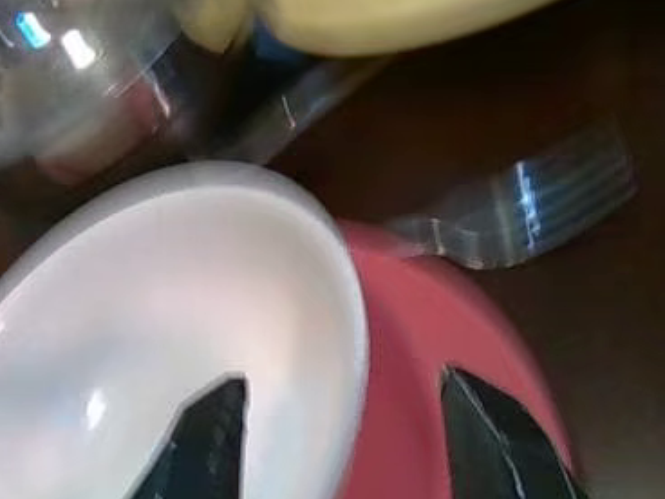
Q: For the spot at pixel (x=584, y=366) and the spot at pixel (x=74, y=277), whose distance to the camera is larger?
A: The spot at pixel (x=74, y=277), I'd say.
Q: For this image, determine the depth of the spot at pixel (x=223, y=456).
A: Looks like 3.3in.
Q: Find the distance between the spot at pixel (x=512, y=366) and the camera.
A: Roughly 7.1in.
